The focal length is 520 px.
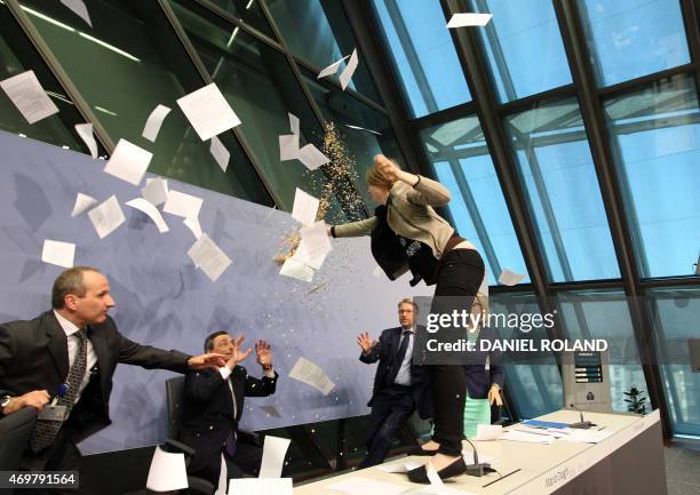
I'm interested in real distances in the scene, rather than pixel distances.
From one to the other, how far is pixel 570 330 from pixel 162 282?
4565 millimetres

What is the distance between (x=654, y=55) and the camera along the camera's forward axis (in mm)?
4551

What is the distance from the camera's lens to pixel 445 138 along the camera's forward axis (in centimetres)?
544

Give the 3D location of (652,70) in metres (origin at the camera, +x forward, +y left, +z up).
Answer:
(4.59, -2.67, 1.56)

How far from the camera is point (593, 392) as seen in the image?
287 centimetres

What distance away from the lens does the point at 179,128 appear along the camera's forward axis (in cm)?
327

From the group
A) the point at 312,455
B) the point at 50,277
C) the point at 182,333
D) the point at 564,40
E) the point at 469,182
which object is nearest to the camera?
the point at 50,277

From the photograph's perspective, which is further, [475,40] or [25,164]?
[475,40]

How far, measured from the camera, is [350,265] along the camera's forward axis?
3.91m

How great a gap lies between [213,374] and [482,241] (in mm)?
3831

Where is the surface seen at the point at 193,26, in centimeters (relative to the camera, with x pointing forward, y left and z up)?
(356, 107, 151)

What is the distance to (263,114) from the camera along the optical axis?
12.9 ft

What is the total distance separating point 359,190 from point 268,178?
107 centimetres

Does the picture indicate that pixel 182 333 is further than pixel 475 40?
No

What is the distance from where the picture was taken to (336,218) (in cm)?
410

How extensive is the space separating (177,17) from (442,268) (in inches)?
111

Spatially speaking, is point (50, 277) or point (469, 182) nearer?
point (50, 277)

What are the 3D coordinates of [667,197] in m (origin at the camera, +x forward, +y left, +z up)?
(4.84, -2.96, 0.47)

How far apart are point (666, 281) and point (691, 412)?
1.37 m

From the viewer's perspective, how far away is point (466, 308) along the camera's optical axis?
1595 mm

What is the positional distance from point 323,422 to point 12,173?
243 cm

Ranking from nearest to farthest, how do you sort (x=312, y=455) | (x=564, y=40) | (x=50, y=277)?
(x=50, y=277) → (x=312, y=455) → (x=564, y=40)

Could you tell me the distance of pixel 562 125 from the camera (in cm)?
497
